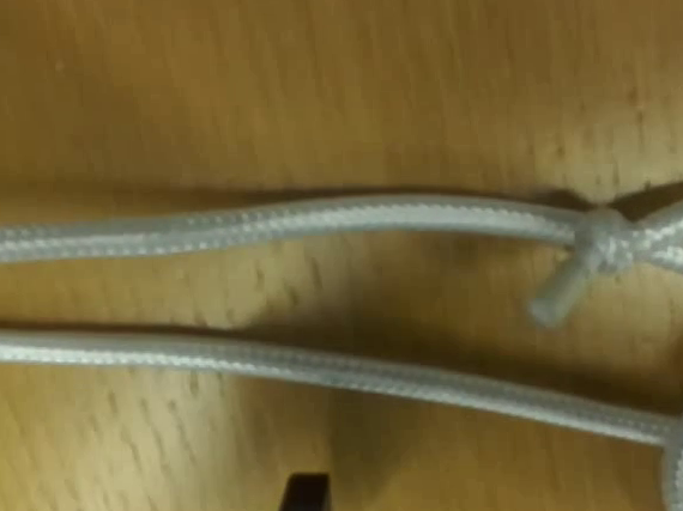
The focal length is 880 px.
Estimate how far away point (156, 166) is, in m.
0.154
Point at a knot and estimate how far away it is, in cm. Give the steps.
Location: (604, 255)
Endpoints: (555, 326), (622, 216)
Size in pixels = √((622 − 555)² + (326 − 216)²) = 129 px
Actual size ≈ 2.3 cm
Depth = focal length × actual size / size in pixels = 880 × 2.3 / 129 = 15.7 cm
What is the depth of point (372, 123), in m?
0.152
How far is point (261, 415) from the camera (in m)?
0.169
